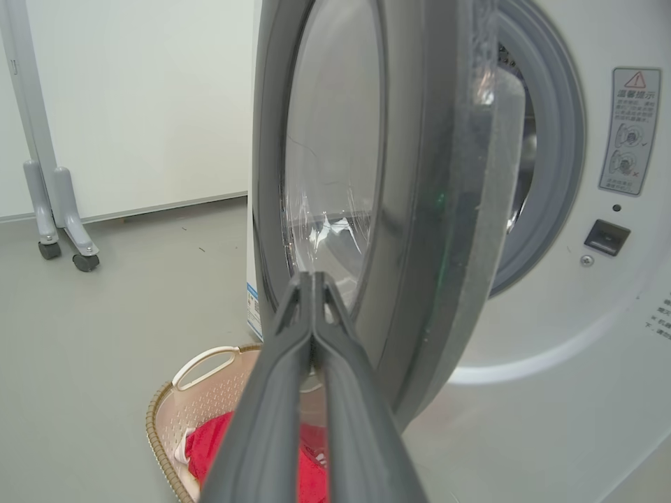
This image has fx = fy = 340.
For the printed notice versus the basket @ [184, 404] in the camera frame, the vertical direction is up.
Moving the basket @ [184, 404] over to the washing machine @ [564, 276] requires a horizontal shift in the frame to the right.
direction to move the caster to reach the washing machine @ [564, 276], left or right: right
